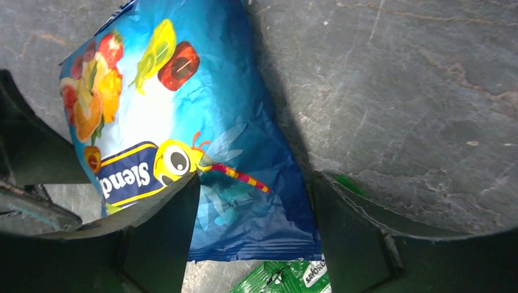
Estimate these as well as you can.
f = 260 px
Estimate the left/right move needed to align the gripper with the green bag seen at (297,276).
right: 1.0 inches

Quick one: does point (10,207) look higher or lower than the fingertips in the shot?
lower

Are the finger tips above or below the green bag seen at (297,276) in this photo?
above

